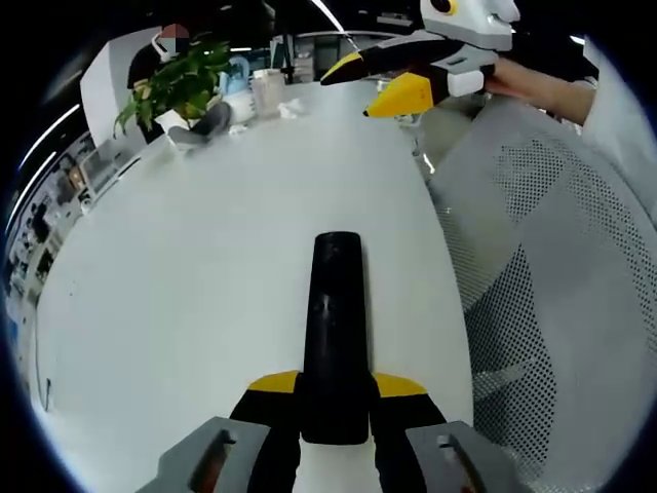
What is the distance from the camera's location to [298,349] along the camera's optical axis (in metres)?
0.136

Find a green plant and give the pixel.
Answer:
(186, 87)

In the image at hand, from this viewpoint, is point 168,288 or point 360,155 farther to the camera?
point 360,155

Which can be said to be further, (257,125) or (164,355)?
(257,125)

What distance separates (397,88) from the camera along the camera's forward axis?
98mm

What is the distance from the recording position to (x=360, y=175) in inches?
10.08

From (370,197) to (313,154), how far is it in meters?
0.137

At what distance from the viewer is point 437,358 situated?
0.421 ft

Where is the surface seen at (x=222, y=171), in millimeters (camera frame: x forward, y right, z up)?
(288, -191, 154)

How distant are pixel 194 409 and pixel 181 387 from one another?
0.068ft

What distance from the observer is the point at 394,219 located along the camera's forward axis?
20.7cm

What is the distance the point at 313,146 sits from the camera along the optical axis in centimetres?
31.5

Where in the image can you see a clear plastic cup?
(268,90)

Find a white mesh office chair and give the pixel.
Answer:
(553, 267)

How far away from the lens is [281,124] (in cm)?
40.5

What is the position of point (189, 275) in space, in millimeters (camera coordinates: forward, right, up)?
(173, -145, -9)

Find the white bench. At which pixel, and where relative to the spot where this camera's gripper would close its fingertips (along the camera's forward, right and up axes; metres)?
[186,267], offset (0.054, -0.152, 0.050)

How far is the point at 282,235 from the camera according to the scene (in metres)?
0.197

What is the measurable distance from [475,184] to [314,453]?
10.56 inches

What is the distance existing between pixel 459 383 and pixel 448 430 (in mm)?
80

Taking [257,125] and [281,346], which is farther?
[257,125]
